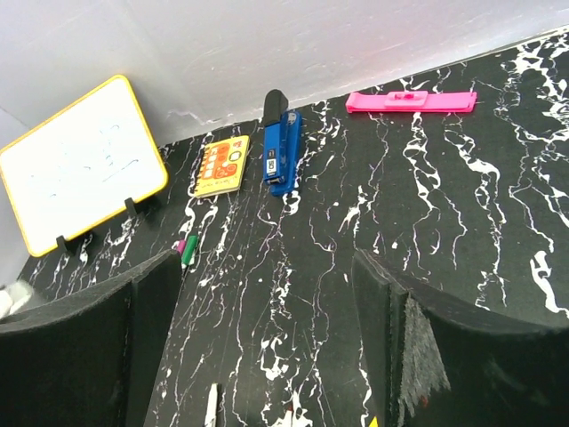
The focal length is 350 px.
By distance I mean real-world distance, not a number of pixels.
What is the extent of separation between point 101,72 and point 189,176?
233mm

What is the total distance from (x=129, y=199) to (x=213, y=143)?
165 millimetres

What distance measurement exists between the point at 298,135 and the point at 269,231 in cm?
15.3

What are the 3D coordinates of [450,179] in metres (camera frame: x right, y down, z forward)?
(0.174, -0.039, 0.366)

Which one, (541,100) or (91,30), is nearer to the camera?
(541,100)

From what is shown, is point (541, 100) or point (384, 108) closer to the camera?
point (541, 100)

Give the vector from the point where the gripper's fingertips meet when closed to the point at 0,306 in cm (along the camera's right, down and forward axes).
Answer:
(-15.7, 3.5, 5.1)

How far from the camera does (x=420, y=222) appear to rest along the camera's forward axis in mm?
356

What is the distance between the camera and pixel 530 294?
0.28m

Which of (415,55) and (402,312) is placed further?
(415,55)

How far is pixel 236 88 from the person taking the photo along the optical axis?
0.57 m

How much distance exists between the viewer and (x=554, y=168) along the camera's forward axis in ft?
1.06

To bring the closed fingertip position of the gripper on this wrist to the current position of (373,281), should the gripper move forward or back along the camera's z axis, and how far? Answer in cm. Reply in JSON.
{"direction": "back", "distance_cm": 3.2}

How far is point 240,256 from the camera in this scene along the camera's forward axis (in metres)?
0.44

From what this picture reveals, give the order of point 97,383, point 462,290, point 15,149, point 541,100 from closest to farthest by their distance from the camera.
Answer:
point 97,383, point 462,290, point 541,100, point 15,149

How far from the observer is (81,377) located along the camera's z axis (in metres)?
0.07

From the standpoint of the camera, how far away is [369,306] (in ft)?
0.40

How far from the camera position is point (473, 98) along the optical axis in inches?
15.78

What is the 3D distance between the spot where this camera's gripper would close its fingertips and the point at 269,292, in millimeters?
251

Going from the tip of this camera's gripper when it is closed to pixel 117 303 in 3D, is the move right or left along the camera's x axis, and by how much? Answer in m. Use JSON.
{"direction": "left", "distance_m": 0.035}

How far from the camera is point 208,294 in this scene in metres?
0.43

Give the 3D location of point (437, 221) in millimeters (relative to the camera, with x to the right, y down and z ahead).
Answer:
(152, 5, 347)

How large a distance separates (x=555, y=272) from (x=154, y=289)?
0.31m

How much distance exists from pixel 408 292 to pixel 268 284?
0.31m

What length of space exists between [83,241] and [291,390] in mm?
480

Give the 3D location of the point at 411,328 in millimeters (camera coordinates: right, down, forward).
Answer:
(31, 28, 86)

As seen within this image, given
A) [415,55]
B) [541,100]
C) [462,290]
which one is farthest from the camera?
[415,55]
